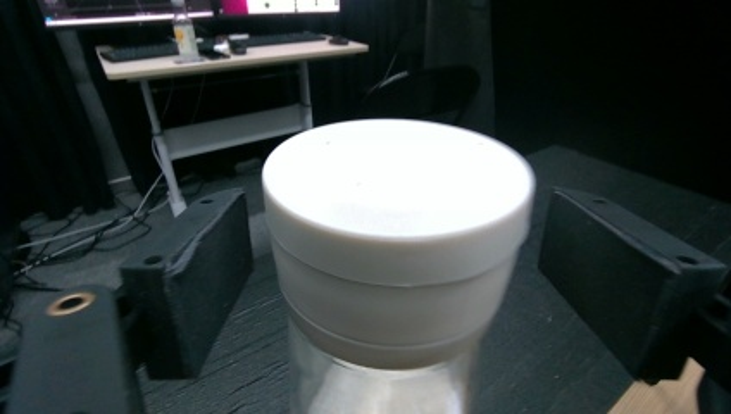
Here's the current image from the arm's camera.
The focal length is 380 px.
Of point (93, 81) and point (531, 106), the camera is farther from point (93, 81).
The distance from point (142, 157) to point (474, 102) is 1.56 m.
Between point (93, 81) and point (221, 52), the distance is 0.62 m.
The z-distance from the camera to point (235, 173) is 2.13 m.
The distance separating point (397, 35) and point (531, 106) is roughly 1.41 m.
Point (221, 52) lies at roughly 1.46 m from the camera.
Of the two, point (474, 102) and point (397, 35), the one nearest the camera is point (474, 102).
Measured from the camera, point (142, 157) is 1.81 m away.
